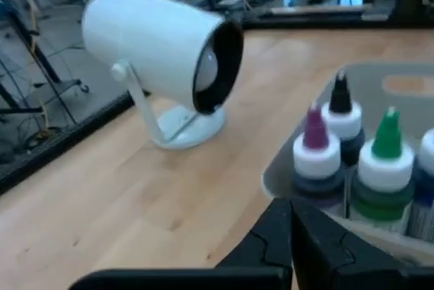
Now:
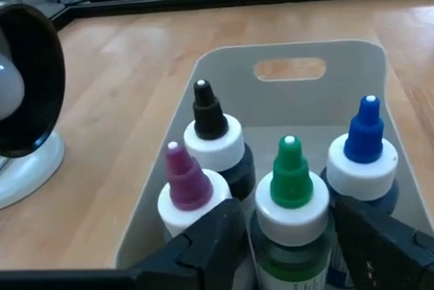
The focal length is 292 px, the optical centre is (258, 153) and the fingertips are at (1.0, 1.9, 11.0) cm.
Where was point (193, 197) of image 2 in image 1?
[317, 145]
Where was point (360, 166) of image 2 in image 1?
out of view
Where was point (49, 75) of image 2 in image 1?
[232, 67]
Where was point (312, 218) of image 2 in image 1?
[396, 168]
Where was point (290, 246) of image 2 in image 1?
[377, 191]
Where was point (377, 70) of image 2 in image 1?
out of view
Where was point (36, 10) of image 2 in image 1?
[237, 22]
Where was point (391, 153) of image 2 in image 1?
out of view
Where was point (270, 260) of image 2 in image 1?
[360, 198]
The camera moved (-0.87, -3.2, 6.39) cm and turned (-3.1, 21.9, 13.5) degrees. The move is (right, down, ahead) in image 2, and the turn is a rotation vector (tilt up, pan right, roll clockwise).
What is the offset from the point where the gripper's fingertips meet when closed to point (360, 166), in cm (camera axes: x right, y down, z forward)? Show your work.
Same point in image 1: out of view, so can't triangulate
Estimated depth ~ 11.8 cm
Right of the camera = (x - centre x) * depth / focal length = (360 - 258) * 11.8 / 292 = 4.1 cm
Down from the camera = (y - centre y) * depth / focal length = (166 - 153) * 11.8 / 292 = 0.5 cm
Offset = (right, down, depth) - fingertips = (4.1, 0.5, 11.8) - (1.0, 1.9, 11.0) = (3.1, -1.4, 0.8) cm
Would closing now pinch that exact spot? maybe
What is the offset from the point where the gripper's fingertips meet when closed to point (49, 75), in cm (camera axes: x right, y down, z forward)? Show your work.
Same point in image 1: (232, 67)
Lens distortion: small, but the shift is too small to rely on once the turn is undone
Estimated depth ~ 24.8 cm
Right of the camera ~ -18.0 cm
Down from the camera ~ -6.7 cm
Offset = (right, down, depth) - fingertips = (-18.0, -6.7, 24.8) - (1.0, 1.9, 11.0) = (-19.0, -8.6, 13.8) cm
Would closing now pinch that exact spot? no
